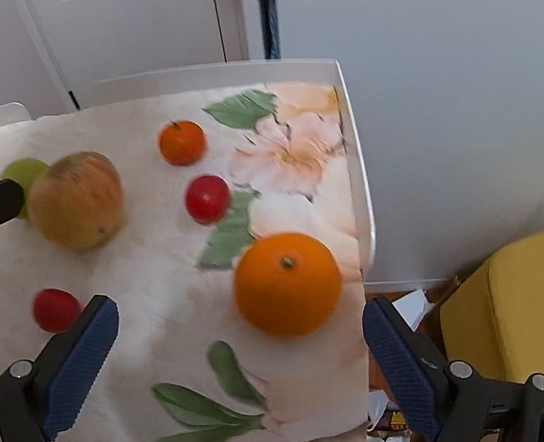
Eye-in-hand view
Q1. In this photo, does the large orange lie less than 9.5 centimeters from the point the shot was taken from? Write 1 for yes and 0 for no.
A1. 0

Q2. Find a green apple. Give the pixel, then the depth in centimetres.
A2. [22, 171], 20.6 centimeters

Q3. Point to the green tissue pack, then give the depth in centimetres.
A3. Not found

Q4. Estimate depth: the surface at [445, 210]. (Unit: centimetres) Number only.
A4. 59.8

